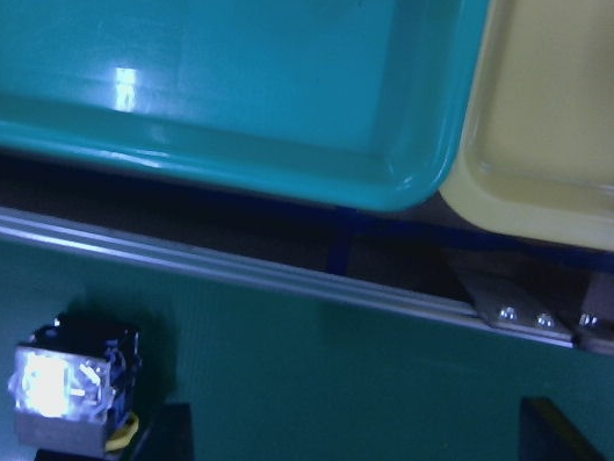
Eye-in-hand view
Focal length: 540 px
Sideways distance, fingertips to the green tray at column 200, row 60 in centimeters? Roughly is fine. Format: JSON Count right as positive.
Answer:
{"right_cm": -6}
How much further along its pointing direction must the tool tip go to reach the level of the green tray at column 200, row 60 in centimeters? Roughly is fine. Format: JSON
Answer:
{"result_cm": 10}
